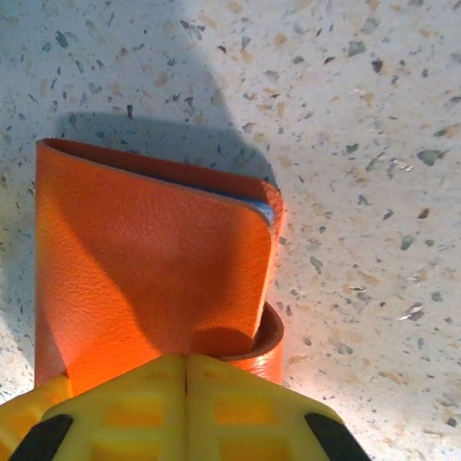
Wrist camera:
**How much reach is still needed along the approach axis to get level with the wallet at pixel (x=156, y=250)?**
1.2 cm.

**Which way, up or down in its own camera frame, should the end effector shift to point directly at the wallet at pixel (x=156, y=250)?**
Up.

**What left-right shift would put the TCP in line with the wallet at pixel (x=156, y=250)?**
Left by 0.8 cm.

